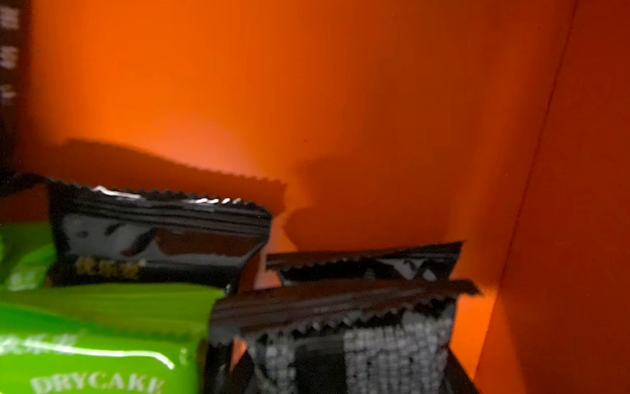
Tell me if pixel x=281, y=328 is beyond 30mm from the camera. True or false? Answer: true
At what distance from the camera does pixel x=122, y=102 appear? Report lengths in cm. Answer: 9.9cm
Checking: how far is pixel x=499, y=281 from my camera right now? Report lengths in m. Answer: 0.121m
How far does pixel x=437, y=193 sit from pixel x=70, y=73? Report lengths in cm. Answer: 10.5cm
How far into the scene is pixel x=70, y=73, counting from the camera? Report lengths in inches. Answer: 3.8in
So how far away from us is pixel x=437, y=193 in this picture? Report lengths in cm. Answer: 11.0cm
